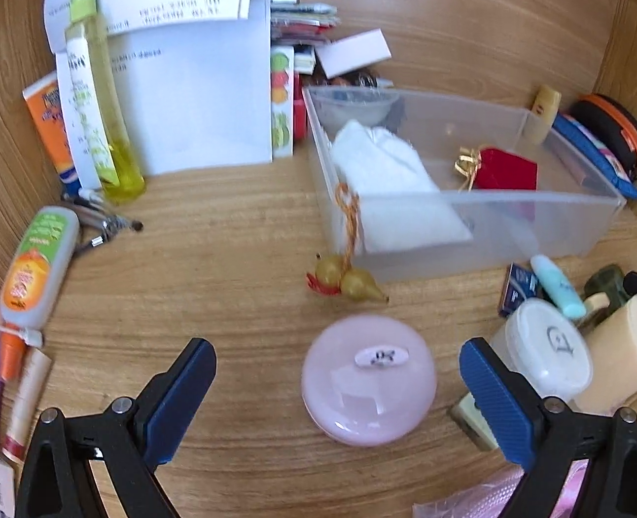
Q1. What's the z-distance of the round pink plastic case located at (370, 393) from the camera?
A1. approx. 10.8 centimeters

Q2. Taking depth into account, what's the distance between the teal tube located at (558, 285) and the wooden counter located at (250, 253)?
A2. approx. 21.2 centimeters

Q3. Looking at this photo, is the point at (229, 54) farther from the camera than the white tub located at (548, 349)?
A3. yes

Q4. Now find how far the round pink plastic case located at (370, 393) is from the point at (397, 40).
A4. approx. 38.0 centimeters

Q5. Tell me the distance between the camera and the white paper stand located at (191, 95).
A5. approx. 21.6 centimeters

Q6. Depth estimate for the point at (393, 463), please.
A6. approx. 11.9 centimeters

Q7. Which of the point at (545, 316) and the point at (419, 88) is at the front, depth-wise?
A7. the point at (545, 316)

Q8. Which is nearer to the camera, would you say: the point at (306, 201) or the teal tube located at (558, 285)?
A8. the teal tube located at (558, 285)

